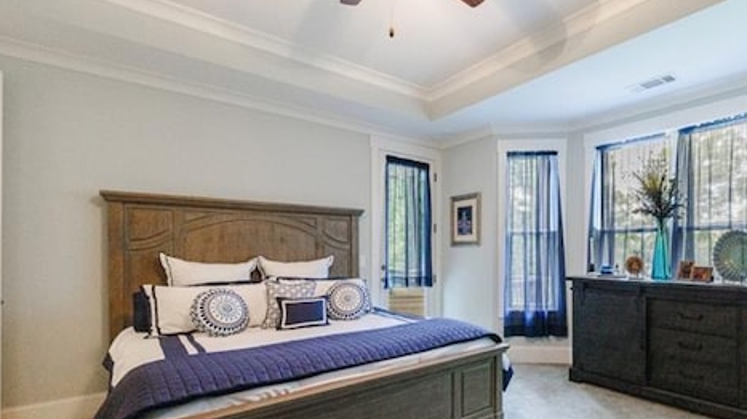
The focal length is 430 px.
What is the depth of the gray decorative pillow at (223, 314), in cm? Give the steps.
Edge pixels: (190, 311), (249, 312)
True span: about 36.9 cm
Span in the image = sqrt((249 - 190)^2 + (312 - 311)^2) = 59 px
Distance = focal length * true span / span in the image = 430 * 36.9 / 59 = 268.9 cm
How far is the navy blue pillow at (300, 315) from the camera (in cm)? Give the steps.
Edge pixels: (279, 314), (328, 312)
True span: about 32.6 cm
Span in the image = sqrt((328 - 279)^2 + (314 - 312)^2) = 49 px
Distance = focal length * true span / span in the image = 430 * 32.6 / 49 = 286.1 cm
